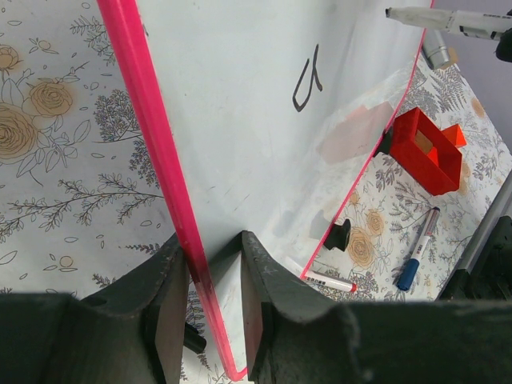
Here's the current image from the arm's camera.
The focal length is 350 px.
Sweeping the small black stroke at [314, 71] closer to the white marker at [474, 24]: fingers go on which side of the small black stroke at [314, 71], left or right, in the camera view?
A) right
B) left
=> B)
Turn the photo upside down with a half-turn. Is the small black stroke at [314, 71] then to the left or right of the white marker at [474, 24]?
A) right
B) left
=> A)
